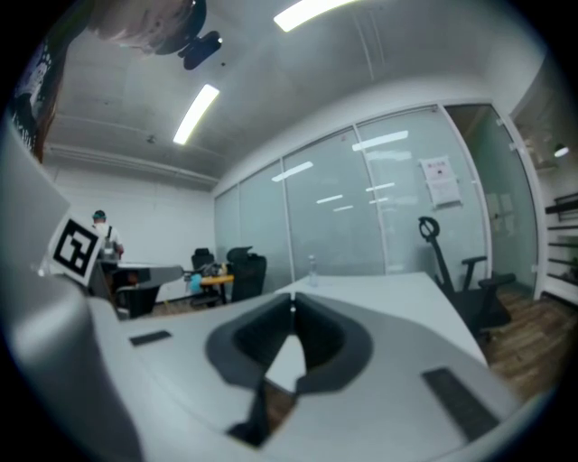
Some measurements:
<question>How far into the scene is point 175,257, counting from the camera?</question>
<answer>Approximately 2.431 metres.</answer>
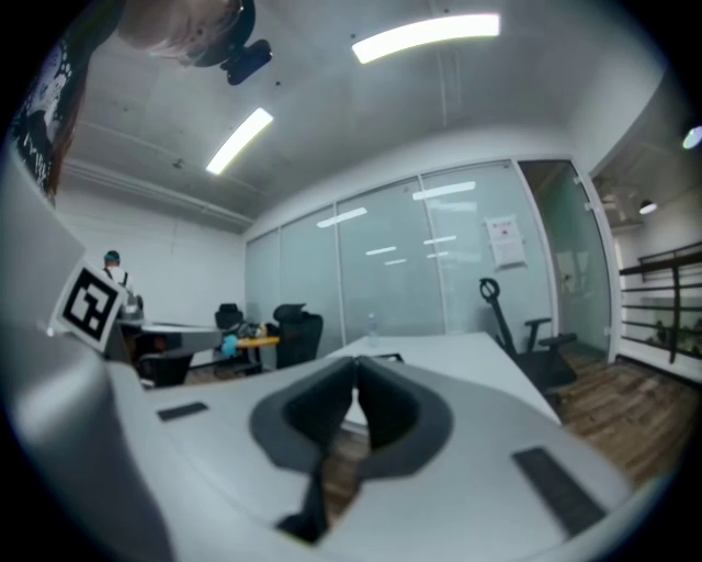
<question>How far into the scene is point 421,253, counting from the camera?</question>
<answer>Approximately 1.547 metres.</answer>
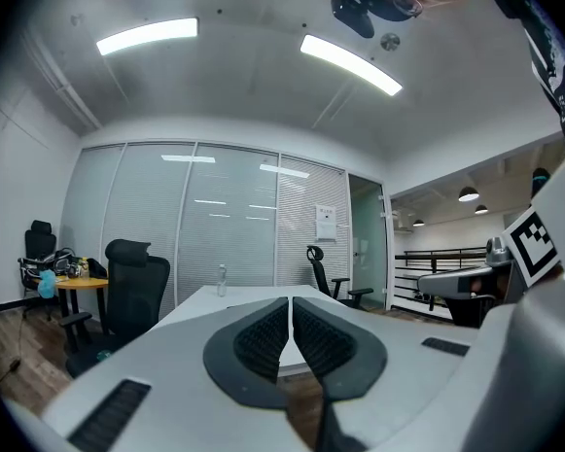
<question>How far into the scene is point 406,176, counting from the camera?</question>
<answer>Approximately 2.112 metres.</answer>
